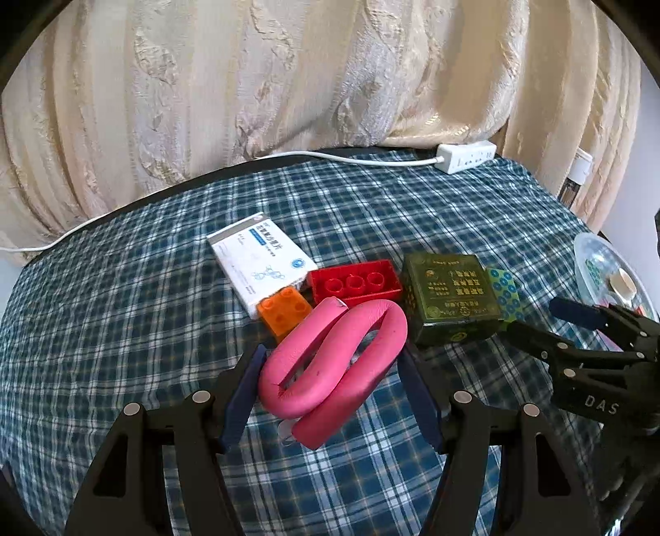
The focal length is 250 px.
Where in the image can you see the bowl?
(585, 255)

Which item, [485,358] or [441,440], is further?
[485,358]

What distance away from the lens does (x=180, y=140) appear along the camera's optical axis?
30.1cm

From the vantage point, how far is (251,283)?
0.186m

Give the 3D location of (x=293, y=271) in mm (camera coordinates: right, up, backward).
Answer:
(-29, 6, -194)

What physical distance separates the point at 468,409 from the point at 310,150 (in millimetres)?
419

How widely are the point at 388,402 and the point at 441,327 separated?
0.059 metres

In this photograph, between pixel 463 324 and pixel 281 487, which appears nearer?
pixel 281 487

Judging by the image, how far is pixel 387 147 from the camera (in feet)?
1.300

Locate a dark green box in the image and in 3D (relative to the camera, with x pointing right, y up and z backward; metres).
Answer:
(451, 303), at (0.081, -0.016, -0.157)

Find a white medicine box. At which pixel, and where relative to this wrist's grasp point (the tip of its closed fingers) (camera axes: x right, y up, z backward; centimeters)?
(260, 260), offset (-5.7, 5.0, -7.0)

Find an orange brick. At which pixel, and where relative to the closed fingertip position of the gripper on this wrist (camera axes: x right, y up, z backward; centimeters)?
[284,313], offset (-3.1, 1.2, -3.9)

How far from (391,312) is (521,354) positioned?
14.2 cm

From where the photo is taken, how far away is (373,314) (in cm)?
11.4

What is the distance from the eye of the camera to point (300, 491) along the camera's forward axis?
0.353 feet

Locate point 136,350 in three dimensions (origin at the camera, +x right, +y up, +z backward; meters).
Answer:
(-0.167, -0.061, -0.164)

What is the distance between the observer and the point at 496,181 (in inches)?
13.75

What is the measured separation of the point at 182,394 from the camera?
143 millimetres

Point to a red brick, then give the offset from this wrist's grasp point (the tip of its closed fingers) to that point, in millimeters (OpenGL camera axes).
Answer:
(355, 284), offset (18, 31, -58)

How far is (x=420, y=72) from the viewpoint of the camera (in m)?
0.286

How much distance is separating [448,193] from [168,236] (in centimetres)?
37.0
